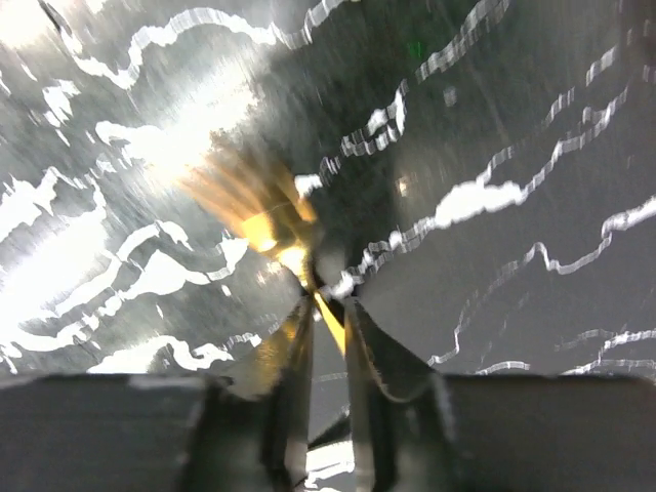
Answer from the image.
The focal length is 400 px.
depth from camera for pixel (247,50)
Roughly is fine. It's roughly 10 centimetres from the lens.
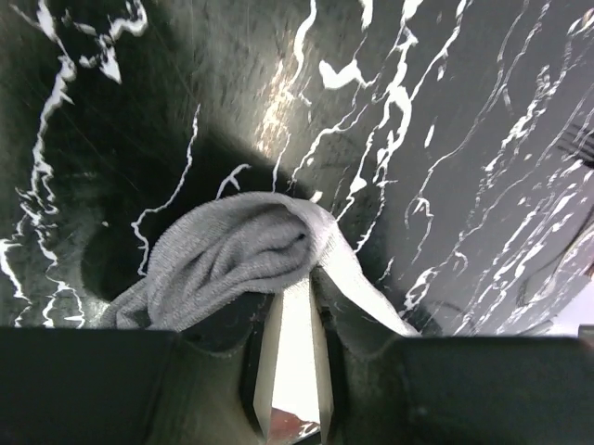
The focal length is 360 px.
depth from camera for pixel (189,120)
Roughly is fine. It's roughly 10 centimetres from the lens.
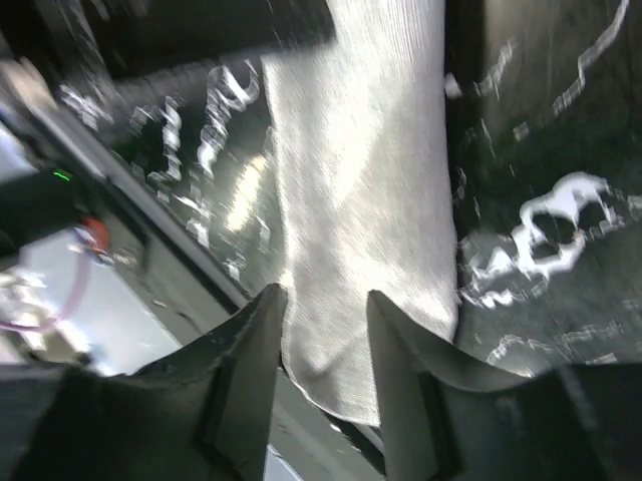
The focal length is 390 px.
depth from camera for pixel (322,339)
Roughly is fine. It's roughly 21 centimetres from the lens.
